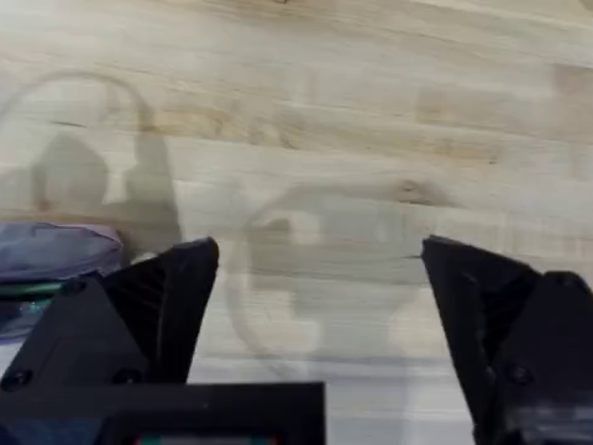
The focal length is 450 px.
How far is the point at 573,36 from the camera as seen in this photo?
51.2 cm

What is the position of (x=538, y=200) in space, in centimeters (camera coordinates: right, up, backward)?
(27.7, 2.5, -50.6)

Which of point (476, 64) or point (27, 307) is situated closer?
point (27, 307)

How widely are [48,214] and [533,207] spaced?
521mm

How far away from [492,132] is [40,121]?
482mm

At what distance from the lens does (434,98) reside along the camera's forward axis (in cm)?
49.8

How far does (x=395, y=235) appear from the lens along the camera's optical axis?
493 millimetres

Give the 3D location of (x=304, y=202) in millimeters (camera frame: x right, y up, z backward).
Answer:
(9, 22, -486)

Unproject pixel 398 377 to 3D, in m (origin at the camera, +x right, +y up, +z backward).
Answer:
(0.112, -0.170, -0.492)

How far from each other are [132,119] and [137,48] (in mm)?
74

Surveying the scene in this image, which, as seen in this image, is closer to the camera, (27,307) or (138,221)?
(27,307)

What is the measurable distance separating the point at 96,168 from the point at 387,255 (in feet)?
1.04

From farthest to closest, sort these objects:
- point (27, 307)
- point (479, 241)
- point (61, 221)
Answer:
1. point (479, 241)
2. point (61, 221)
3. point (27, 307)

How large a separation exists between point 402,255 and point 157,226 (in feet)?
0.86

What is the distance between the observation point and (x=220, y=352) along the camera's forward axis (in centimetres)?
47.8

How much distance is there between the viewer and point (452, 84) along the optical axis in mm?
500

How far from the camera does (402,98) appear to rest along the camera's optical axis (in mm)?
496

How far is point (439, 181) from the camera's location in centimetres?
49.8

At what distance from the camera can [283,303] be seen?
48.3 centimetres

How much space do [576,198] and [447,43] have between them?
0.23 m

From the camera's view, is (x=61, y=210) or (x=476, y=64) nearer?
(x=61, y=210)

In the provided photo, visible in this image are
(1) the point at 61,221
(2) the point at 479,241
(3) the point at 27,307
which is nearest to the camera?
(3) the point at 27,307

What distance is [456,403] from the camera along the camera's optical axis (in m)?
0.50
